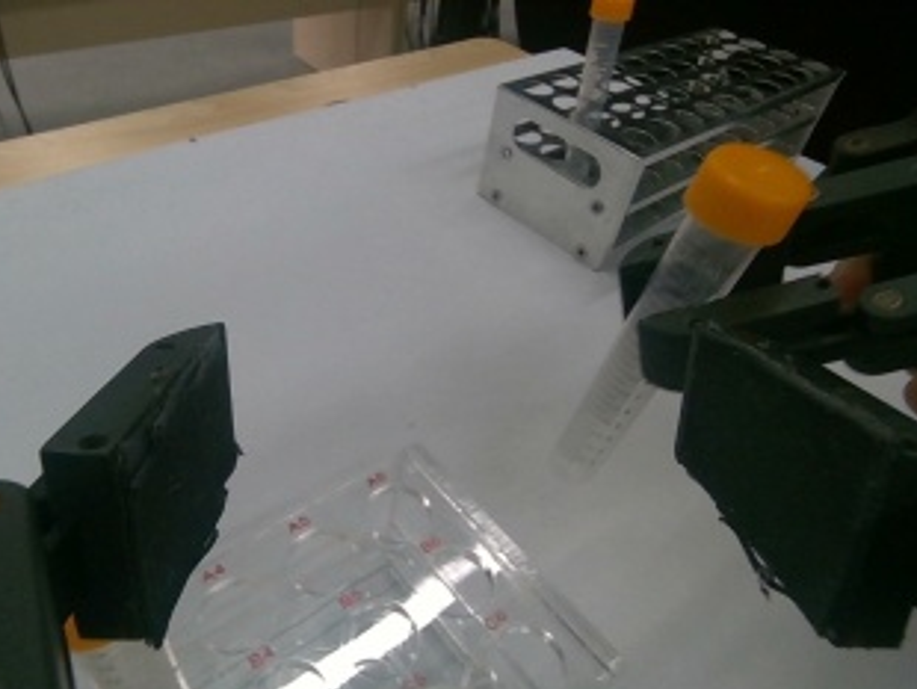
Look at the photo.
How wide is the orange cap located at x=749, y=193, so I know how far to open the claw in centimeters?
2.0 cm
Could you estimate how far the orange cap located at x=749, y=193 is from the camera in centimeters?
11.8 cm
